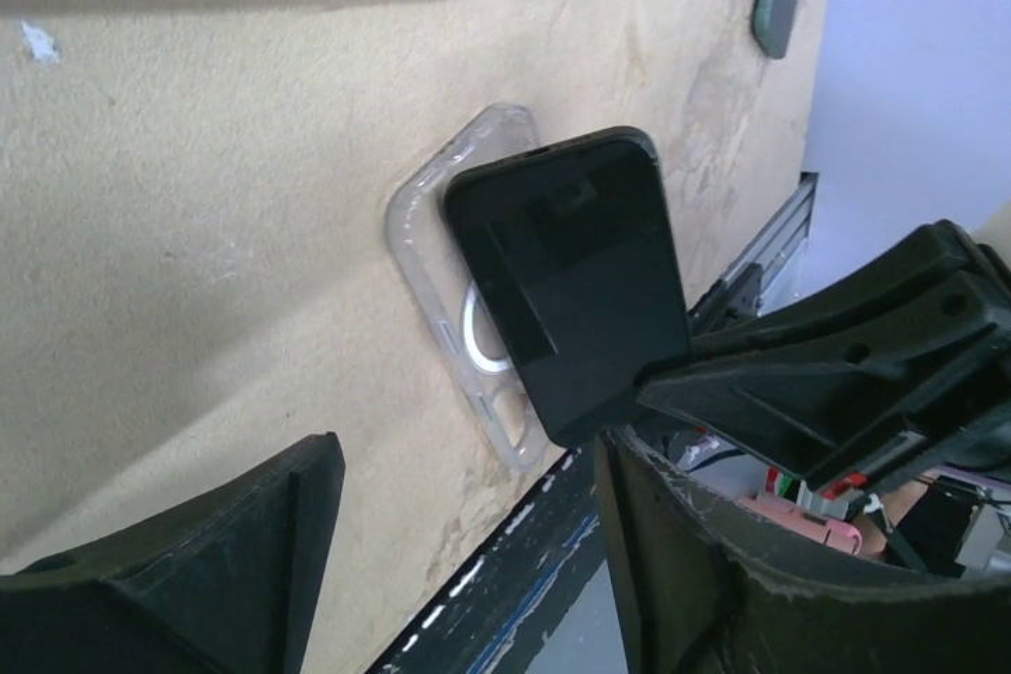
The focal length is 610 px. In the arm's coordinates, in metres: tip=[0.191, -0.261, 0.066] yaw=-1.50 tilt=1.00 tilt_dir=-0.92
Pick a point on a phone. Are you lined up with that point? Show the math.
Phone: at (556, 218)
Where the gripper would land if lowered vertically: (317, 382)
Offset right in the image ≈ 0.072 m
Offset up in the image ≈ 0.045 m
Image right, in the arm's axes = (cos(yaw), sin(yaw)) = (cos(-1.50), sin(-1.50)) = (0.071, -0.997)
Image up, in the arm's axes = (-sin(yaw), cos(yaw)) = (0.997, 0.071)
Move = offset right · image right + offset up · image up = 0.072 · (0.071, -0.997) + 0.045 · (0.997, 0.071) = (0.050, -0.069) m
Target = tip + move = (0.191, -0.261) + (0.050, -0.069) = (0.241, -0.330) m
Length of the move = √(0.050² + (-0.069)²) = 0.085 m
Lined up (within 0.02 m)? 0.085 ≥ 0.02, so no
